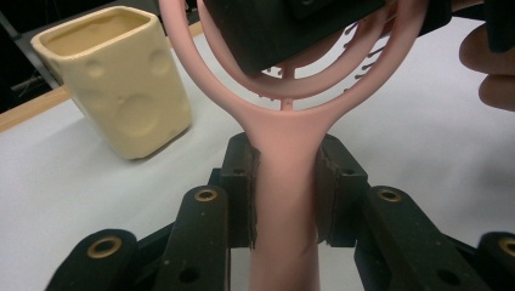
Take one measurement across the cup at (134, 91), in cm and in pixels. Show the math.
Physical size ~ 13.0 cm
Endpoints: (84, 16), (168, 141)
Size in pixels = sqrt((168 - 84)**2 + (141 - 16)**2) = 151 px
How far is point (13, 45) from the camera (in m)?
1.24
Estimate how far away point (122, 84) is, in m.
0.20
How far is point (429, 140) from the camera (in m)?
0.23
